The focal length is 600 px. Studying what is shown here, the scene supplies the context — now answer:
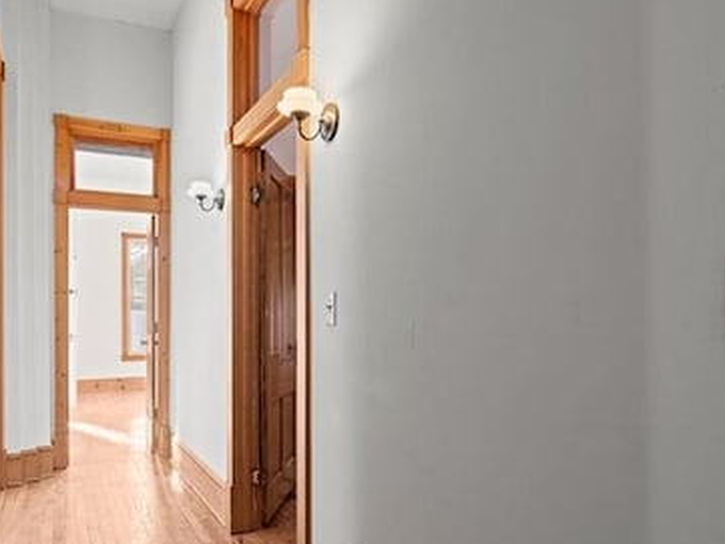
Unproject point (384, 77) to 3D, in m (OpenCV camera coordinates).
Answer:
(0.06, -0.57, 1.84)

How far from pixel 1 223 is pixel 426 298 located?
341cm

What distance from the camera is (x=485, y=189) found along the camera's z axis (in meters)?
1.40

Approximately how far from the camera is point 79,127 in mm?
4472

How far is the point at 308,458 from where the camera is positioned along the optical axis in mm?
2237

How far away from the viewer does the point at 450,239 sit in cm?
151

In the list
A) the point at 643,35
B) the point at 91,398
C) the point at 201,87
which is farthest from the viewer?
the point at 91,398

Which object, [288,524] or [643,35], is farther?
[288,524]

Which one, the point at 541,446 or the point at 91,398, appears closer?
the point at 541,446

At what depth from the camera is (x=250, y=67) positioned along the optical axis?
10.9 ft

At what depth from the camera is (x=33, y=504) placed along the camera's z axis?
3.40 meters

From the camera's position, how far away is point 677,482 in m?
0.96

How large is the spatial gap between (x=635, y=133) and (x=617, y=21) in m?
0.20

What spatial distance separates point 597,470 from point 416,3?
4.11ft

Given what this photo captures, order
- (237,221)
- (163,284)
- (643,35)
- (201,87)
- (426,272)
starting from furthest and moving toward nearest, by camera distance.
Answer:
(163,284) → (201,87) → (237,221) → (426,272) → (643,35)

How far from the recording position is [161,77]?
478cm

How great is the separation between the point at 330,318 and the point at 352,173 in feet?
1.67

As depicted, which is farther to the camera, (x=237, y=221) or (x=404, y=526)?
(x=237, y=221)

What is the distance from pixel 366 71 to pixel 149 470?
347 cm

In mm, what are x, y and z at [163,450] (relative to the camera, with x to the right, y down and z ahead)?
(-1591, 1427, 4582)

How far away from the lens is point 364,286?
1918mm

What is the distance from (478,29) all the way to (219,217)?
7.75 feet

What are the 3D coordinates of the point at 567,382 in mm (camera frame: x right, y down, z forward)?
(379, 210, 1156)
